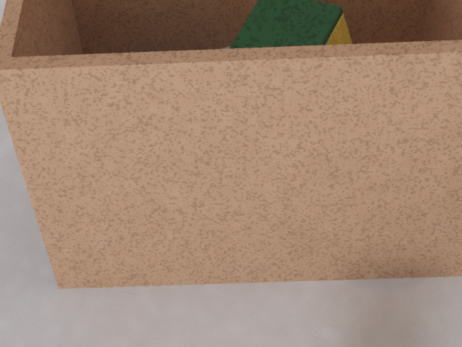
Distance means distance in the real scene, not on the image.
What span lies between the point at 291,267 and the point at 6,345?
212 mm

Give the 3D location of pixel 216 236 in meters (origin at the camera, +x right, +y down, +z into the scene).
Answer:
(-0.010, 0.044, 0.674)

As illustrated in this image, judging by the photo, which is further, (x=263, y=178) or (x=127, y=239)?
(x=127, y=239)

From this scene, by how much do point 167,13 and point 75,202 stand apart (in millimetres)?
197

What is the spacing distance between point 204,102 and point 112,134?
6.4cm

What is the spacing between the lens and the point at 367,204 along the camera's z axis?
648 mm

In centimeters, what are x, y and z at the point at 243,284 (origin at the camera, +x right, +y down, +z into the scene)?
(0.9, 8.2, 71.5)

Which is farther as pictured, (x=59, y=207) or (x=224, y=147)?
(x=59, y=207)

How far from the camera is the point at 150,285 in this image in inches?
28.27

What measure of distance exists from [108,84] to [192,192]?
108mm

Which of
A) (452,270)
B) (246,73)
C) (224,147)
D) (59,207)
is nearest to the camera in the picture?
(246,73)

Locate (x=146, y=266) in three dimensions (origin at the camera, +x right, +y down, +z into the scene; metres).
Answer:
(-0.061, 0.067, 0.699)

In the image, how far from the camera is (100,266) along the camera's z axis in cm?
69.9

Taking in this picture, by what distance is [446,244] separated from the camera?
0.68 meters

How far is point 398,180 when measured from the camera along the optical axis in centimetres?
63.0

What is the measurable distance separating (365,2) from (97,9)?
0.21 metres

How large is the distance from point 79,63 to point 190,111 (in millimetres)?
73

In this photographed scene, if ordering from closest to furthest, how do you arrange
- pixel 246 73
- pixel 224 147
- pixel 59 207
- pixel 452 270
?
pixel 246 73 → pixel 224 147 → pixel 59 207 → pixel 452 270

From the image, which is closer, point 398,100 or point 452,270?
point 398,100

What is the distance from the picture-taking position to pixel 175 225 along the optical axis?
0.66 m

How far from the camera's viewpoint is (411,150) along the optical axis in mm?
609

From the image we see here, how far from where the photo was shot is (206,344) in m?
0.68

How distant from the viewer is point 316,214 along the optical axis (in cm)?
65.6
